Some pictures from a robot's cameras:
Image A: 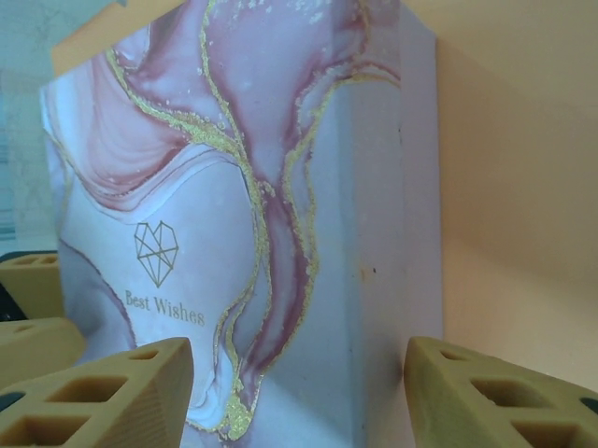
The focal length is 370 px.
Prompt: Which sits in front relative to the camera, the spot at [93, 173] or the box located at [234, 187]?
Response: The box located at [234, 187].

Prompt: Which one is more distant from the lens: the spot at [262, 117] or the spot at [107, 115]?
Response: The spot at [107, 115].

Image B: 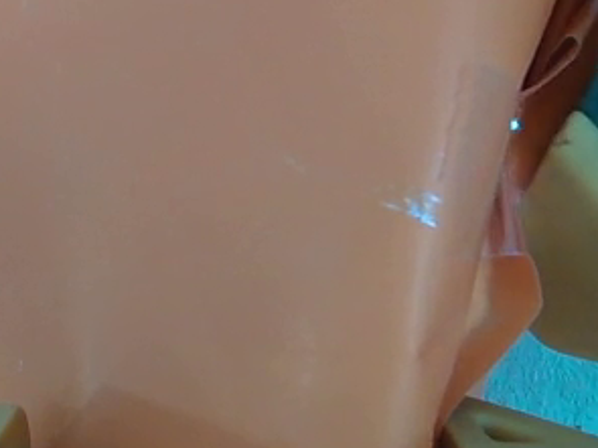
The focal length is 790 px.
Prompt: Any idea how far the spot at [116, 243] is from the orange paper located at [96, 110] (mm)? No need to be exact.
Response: ~17 millimeters.

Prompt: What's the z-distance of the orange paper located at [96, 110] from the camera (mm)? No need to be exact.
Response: ~93 millimeters.

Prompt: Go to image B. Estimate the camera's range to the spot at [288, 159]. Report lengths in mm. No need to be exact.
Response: ~85 millimeters.

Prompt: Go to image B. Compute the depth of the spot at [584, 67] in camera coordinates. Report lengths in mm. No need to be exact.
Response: ~86 millimeters.

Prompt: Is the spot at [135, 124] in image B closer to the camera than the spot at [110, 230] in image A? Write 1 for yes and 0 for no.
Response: 1

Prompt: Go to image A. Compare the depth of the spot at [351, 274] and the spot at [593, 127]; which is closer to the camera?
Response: The spot at [351, 274].

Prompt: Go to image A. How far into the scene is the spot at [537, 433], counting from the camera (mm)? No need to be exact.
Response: ~59 millimeters.

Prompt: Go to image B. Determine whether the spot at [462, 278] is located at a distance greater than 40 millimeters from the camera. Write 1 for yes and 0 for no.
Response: 1

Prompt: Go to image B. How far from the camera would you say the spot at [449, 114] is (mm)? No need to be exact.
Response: ~81 millimeters.

